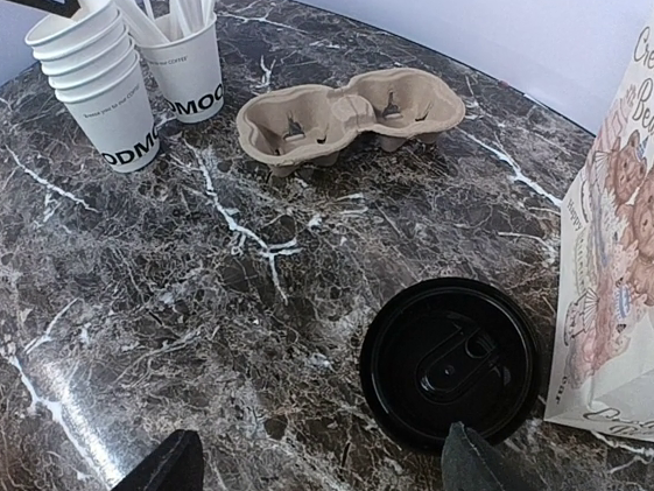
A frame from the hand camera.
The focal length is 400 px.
Give the depth of the spot at <540, 264> relative to the camera.
(1) 104 mm
(2) 306 mm
(3) 178 mm
(2) 306 mm
How far is it from the spot at <209, 481> over to the round black plastic lid seen at <449, 359>?
(1) 172 mm
(2) 368 mm
(1) 172 mm
I'd like the distance from the camera to the round black plastic lid seen at <449, 359>.
(1) 192 mm
(2) 124 mm
(3) 81 mm
(1) 192 mm
What's the camera's distance to the spot at <248, 344>?
(1) 157 mm
(2) 492 mm
(3) 278 mm
(3) 278 mm
How do the spot at <61, 167> and the spot at <408, 362> compare, which is closer to the camera?
(1) the spot at <408, 362>
(2) the spot at <61, 167>
(1) the spot at <408, 362>
For this image, determine the depth of the spot at <209, 481>.
(1) 134 mm
(2) 223 mm
(2) 223 mm
Okay, the spot at <145, 409> versus the spot at <196, 483>: which one's closer to the camera?
(1) the spot at <145, 409>
(2) the spot at <196, 483>
(2) the spot at <196, 483>
Calculate the distance from the spot at <196, 483> to the spot at <248, 344>.
(1) 272 mm
(2) 399 mm
(3) 127 mm
(4) 186 mm
(4) 186 mm
